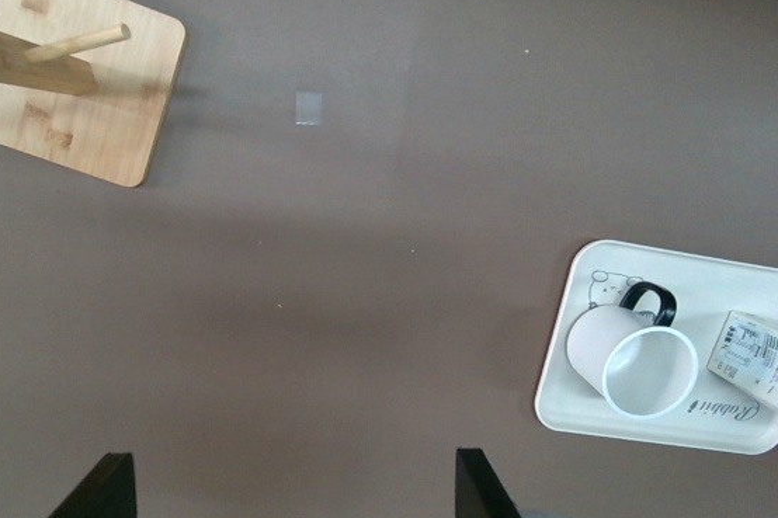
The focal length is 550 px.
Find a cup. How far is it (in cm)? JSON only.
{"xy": [639, 362], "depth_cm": 59.1}
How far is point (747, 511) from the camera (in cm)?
65.9
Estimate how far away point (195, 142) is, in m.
0.521
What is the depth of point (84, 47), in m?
0.351
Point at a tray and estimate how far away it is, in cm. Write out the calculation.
Location: (719, 419)
Opposite edges: (653, 443), (677, 252)
Size in pixels = sqrt((677 - 653)^2 + (443 - 252)^2) = 193 px
Real size ≈ 22.4 cm
Depth = focal length * real size / size in pixels = 550 * 22.4 / 193 = 63.8 cm
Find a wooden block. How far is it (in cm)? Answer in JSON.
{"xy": [99, 132], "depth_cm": 50.7}
